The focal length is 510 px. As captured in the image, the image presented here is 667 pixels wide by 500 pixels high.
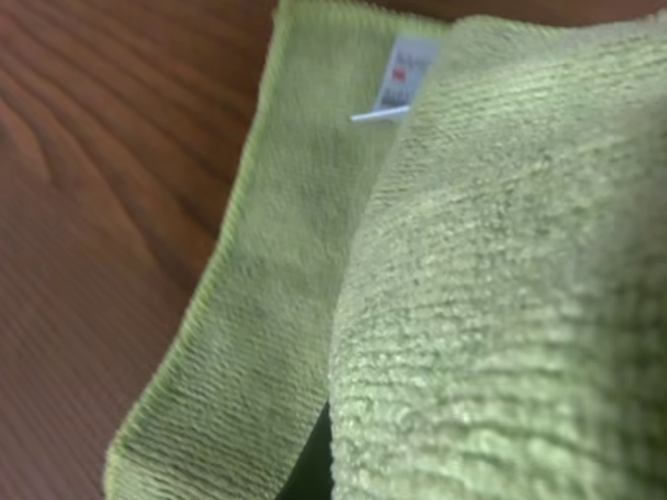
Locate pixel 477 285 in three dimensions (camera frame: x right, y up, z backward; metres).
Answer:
(0.022, -0.005, -0.075)

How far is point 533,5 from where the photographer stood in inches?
6.01

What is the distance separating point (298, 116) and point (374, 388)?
4.40 inches

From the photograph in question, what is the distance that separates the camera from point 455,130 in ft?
0.359

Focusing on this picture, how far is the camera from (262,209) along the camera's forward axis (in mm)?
160

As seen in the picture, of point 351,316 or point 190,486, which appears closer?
point 351,316

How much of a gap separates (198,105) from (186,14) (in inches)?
1.93

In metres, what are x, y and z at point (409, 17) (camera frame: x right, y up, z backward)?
(0.025, 0.077, -0.164)

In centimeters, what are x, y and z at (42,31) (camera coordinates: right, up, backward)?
(-14.2, 10.7, -25.1)

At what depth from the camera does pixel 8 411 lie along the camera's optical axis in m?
0.186

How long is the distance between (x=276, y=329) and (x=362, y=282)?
5.6 cm

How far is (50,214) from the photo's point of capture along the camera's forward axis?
20.8 cm

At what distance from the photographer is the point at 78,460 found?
0.549ft

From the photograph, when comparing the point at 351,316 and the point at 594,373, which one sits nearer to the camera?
the point at 594,373

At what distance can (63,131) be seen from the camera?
22.1 cm

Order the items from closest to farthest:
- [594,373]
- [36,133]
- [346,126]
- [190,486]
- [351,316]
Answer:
[594,373] < [351,316] < [190,486] < [346,126] < [36,133]

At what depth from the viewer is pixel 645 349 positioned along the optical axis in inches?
2.27

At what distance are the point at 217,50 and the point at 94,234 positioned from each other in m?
0.085

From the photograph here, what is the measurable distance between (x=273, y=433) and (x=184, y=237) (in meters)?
0.076

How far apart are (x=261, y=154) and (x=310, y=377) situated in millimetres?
74

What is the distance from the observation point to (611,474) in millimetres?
53

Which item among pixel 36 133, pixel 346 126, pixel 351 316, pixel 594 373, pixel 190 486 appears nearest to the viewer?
pixel 594 373

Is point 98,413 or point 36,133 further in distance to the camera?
point 36,133
